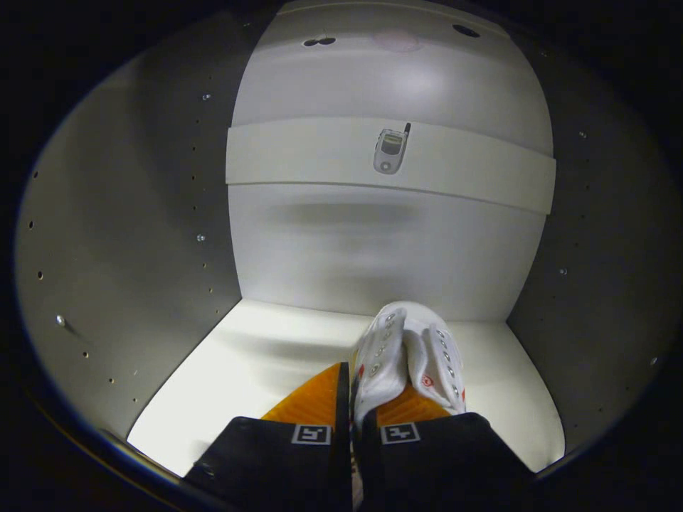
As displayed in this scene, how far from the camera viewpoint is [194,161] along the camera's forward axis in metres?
0.164

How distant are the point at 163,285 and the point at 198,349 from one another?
0.089 m

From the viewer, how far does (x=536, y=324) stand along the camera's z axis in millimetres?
176

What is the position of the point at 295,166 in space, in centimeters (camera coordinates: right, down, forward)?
(-4.5, -9.9, 20.9)

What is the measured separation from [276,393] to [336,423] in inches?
4.30

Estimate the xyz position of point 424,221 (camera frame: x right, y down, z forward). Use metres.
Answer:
(0.079, -0.039, 0.213)

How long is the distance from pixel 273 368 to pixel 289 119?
0.270 metres

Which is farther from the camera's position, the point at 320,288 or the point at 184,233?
the point at 320,288

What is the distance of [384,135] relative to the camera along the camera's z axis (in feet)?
0.612

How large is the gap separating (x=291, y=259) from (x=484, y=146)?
24.3 cm

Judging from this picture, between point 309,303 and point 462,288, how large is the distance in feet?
0.591

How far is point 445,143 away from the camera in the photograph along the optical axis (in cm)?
18.0

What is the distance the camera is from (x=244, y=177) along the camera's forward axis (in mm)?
218

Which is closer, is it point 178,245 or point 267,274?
point 178,245

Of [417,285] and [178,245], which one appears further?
[417,285]

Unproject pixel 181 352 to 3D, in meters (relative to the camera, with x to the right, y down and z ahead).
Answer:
(-0.151, 0.099, 0.160)

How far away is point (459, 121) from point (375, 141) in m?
0.090

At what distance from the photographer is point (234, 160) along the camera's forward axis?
21.1cm

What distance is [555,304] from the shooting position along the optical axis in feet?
0.504

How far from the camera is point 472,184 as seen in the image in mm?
190

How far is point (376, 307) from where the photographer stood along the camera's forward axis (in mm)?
261
